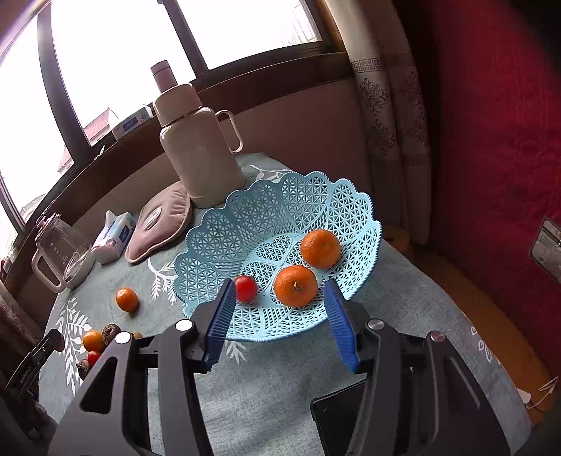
the blue lattice basket at pixel 309,196 → the red cherry tomato at pixel 245,288 length: 5.4 inches.
the dark phone at pixel 337,410 → the dark brown fruit at pixel 111,332 length: 12.0 inches.
pixel 439,176 → pixel 357,280 length: 34.1 inches.
pixel 438,195 → pixel 222,151 length: 35.1 inches.
pixel 442,323 → pixel 346,156 length: 31.2 inches.
pixel 346,156 z-depth: 31.9 inches.
